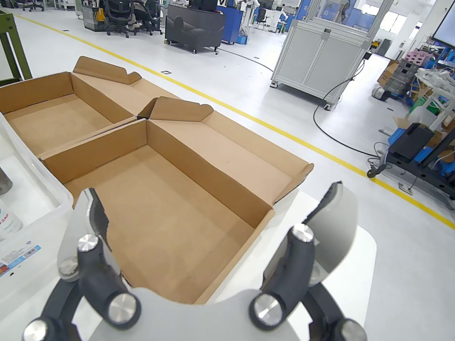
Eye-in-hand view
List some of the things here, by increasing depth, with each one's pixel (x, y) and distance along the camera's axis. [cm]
1. open cardboard box: [184, 190]; 40.0 cm
2. blue cabinet: [234, 16]; 398.2 cm
3. black office chair: [261, 18]; 617.8 cm

